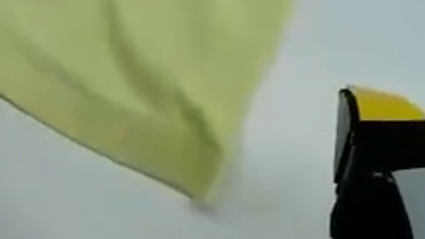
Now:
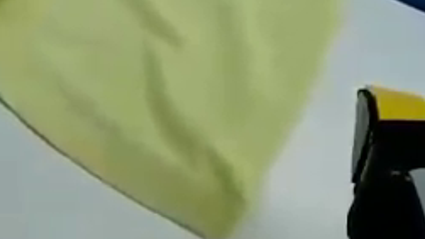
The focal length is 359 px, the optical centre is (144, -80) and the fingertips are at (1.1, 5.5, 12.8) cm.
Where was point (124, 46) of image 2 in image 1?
out of view
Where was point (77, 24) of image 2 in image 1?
out of view
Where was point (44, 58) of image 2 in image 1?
[0, 12]
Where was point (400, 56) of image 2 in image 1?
out of view
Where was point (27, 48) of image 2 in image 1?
out of view
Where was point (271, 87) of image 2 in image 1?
[240, 23]
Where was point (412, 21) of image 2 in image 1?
out of view
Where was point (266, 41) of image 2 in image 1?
out of view
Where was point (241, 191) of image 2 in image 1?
[216, 137]
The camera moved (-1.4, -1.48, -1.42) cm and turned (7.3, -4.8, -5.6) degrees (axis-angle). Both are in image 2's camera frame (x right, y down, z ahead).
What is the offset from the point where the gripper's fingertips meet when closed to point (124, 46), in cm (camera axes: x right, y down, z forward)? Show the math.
Same point in image 1: out of view, so can't triangulate
Depth ~ 23.6 cm
Right of the camera ~ -1.4 cm
Down from the camera ~ 8.6 cm
From the fingertips = (right, down, depth) - fingertips = (-1.4, 8.6, 23.6) - (1.1, 5.5, 12.8) = (-2.5, 3.1, 10.8) cm
Is that point where the fingertips would close? no
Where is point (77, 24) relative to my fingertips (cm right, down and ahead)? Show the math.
Same point in image 1: out of view, so can't triangulate
Depth ~ 26.3 cm
Right of the camera ~ -5.1 cm
Down from the camera ~ 7.9 cm
From the fingertips = (right, down, depth) - fingertips = (-5.1, 7.9, 26.3) - (1.1, 5.5, 12.8) = (-6.2, 2.4, 13.5) cm
Is that point where the fingertips would close? no
